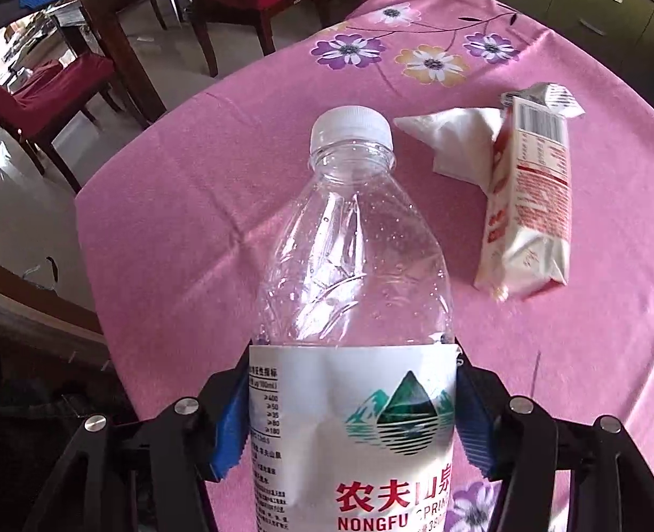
(1) Give the 3D distance separating the surface at 387,382 and the surface at 566,308.
Solution: roughly 16 cm
(2) Is the camera more than 280 cm away from the surface at 153,110?
Solution: no
(3) Depth of the surface at 387,382 from the viewer?
Solution: Approximately 8 cm.
(4) What's the distance to the surface at 458,134 from the camera position?
Solution: The depth is 18 cm.
(5) Which would the camera see as farther away: the surface at 566,308 or the surface at 112,232?
Solution: The surface at 112,232.
(6) Is the surface at 236,432 less than 4 cm from the camera?
Solution: no
